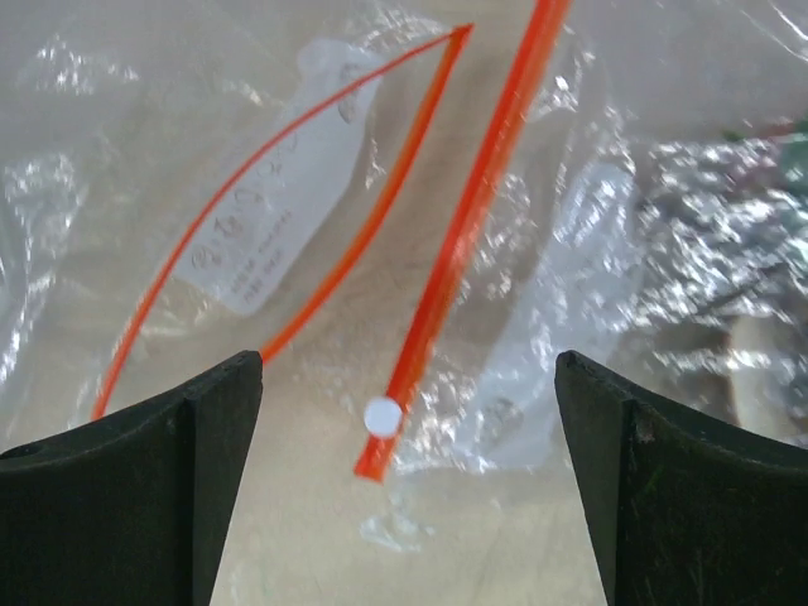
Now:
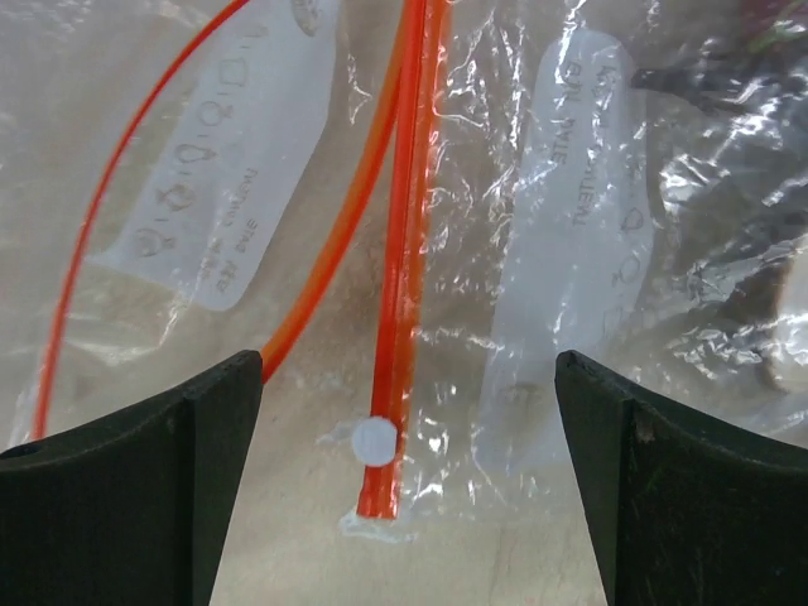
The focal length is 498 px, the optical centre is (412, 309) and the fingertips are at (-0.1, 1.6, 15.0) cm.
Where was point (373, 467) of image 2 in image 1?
[376, 437]
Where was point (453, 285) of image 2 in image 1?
[468, 313]
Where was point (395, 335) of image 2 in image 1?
[419, 338]
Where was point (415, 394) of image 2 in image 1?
[420, 391]
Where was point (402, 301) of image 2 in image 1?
[430, 314]
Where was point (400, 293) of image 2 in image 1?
[430, 308]
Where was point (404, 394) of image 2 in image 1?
[412, 387]
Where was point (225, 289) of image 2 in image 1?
[249, 300]
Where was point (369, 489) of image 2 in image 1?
[368, 454]
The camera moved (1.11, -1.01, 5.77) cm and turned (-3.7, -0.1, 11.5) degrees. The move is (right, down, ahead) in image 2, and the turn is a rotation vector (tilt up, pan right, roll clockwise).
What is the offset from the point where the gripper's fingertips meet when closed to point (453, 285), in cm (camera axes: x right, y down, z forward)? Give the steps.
Same point in image 1: (468, 313)
Lens distortion: small
With the camera's turn undone = (468, 313) rotated by (3.7, 0.1, -11.5) degrees = (465, 270)
Shift in y = 270 - 285 = -15 px
Pixels from centre = 270 - 309 = -39 px
Depth = (focal length * move down - pixels from centre * move ahead) / shift = (498 * (-1.01) - (-39) * 5.77) / (-15) = (-502.98 - (-225.03)) / (-15) = -277.95 / (-15) = 18.5 cm
Right of the camera = (x - centre x) * depth / focal length = (453 - 412) * 18.5 / 498 = 1.5 cm
Down from the camera = (y - centre y) * depth / focal length = (285 - 309) * 18.5 / 498 = -0.9 cm
Offset = (right, down, depth) - fingertips = (1.5, -0.9, 18.5) - (-0.1, 1.6, 15.0) = (1.6, -2.5, 3.5) cm
Would closing now pinch that exact spot? no
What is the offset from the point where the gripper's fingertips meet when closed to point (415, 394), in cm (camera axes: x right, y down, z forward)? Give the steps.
Same point in image 1: (420, 391)
Lens distortion: small
With the camera's turn undone = (420, 391) rotated by (3.7, 0.1, -11.5) degrees = (434, 355)
Shift in y = 355 - 394 = -39 px
Pixels from centre = 355 - 309 = 46 px
Depth = (focal length * move down - pixels from centre * move ahead) / shift = (498 * (-1.01) - 46 * 5.77) / (-39) = (-502.98 - 265.42) / (-39) = -768.4 / (-39) = 19.7 cm
Right of the camera = (x - centre x) * depth / focal length = (415 - 412) * 19.7 / 498 = 0.1 cm
Down from the camera = (y - centre y) * depth / focal length = (394 - 309) * 19.7 / 498 = 3.4 cm
Offset = (right, down, depth) - fingertips = (0.1, 3.4, 19.7) - (-0.1, 1.6, 15.0) = (0.2, 1.8, 4.7) cm
Would closing now pinch that exact spot? no
